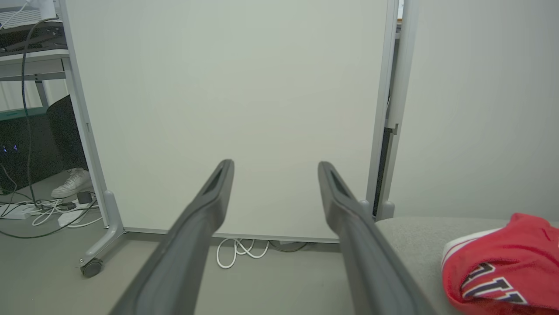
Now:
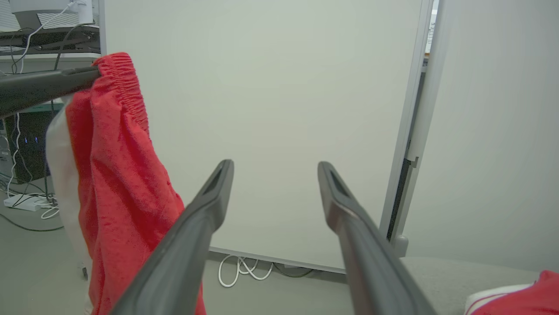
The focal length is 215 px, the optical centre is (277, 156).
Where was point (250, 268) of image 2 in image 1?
[246, 249]
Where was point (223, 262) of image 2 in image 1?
[221, 246]
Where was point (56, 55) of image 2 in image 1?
[22, 55]
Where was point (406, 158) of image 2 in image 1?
[386, 127]
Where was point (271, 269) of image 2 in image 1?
[268, 247]
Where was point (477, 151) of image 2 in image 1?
[454, 113]
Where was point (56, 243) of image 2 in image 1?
[51, 247]
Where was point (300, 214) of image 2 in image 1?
[289, 191]
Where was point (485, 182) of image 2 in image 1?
[463, 142]
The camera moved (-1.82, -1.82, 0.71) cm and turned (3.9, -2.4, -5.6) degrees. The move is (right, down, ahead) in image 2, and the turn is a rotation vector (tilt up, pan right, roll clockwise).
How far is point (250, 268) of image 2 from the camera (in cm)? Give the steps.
Same point in image 1: (246, 249)
Lens distortion: small
With the camera's turn undone = (246, 249) rotated by (-3.9, 2.4, 5.6) degrees = (244, 263)
Disparity in x = 244 - 250 = -6 px, too small to triangulate
Depth ≈ 81.5 cm
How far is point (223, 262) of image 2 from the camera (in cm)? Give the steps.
Same point in image 1: (221, 246)
Lens distortion: small
With the camera's turn undone = (221, 246) rotated by (-3.9, 2.4, 5.6) degrees = (220, 257)
Disparity in y = 257 - 262 = -5 px, too small to triangulate
Depth ≈ 84.1 cm
